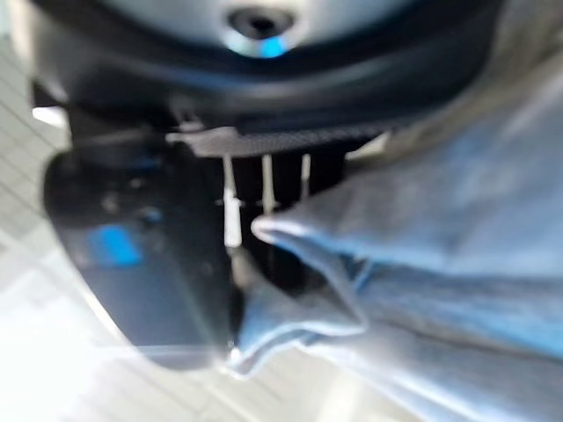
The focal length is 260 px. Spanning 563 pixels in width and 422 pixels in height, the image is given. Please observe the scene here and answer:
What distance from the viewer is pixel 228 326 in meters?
0.078

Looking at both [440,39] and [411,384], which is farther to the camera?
[411,384]

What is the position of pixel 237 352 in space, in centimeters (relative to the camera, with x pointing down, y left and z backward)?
(4.2, 1.4, -8.4)

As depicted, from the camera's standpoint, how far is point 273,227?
87mm

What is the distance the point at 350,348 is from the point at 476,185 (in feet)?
0.204

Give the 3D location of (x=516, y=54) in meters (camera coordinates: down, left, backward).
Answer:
(-0.044, -0.062, -0.069)

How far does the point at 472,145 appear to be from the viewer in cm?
7.3

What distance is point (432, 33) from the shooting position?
4.7 cm

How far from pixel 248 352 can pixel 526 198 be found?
0.088 meters

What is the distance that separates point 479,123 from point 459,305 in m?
0.051

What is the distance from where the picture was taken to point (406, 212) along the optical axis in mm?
78

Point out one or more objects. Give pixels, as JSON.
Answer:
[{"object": "blue cloth", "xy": [422, 265]}]

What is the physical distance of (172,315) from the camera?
0.209 feet

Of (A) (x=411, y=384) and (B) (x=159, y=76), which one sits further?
(A) (x=411, y=384)

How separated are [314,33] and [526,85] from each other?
61mm

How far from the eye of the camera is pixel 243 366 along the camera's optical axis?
0.294ft

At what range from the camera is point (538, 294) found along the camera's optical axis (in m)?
0.068
